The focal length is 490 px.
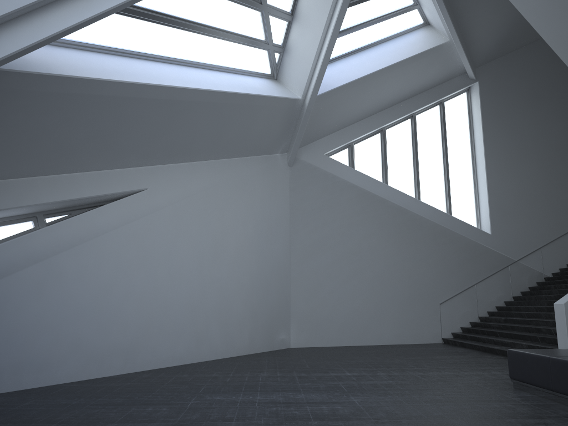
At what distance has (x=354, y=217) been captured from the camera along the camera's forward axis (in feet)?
52.6

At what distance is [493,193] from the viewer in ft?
58.8

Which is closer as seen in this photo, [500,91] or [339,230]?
[339,230]

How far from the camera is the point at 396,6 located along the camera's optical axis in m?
15.1

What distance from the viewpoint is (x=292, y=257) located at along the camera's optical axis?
15.1 meters

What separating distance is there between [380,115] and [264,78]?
16.9ft

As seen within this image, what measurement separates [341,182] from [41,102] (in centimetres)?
1031

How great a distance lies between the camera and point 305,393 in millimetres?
7056

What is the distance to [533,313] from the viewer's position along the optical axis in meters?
13.9

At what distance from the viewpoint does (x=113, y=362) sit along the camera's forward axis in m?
8.97

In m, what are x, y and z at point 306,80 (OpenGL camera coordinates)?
(0.61, 3.64, -13.47)

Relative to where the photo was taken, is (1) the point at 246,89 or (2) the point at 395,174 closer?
(1) the point at 246,89

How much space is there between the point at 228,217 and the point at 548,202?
1299 cm

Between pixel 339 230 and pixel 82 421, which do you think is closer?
pixel 82 421

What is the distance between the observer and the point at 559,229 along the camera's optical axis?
61.0 feet

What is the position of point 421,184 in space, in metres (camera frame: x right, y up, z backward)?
(4.96, 1.01, -17.76)

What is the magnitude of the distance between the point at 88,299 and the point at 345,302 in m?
8.73

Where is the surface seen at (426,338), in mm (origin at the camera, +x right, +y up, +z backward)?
(4642, -4099, -16050)

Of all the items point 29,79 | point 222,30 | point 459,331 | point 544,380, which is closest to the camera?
point 544,380

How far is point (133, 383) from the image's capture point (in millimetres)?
8078

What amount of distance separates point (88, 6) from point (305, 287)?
10.4 meters

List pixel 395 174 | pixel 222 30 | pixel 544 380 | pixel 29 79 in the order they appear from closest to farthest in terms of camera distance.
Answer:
pixel 544 380 < pixel 29 79 < pixel 222 30 < pixel 395 174

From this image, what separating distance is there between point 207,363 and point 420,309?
8.13m
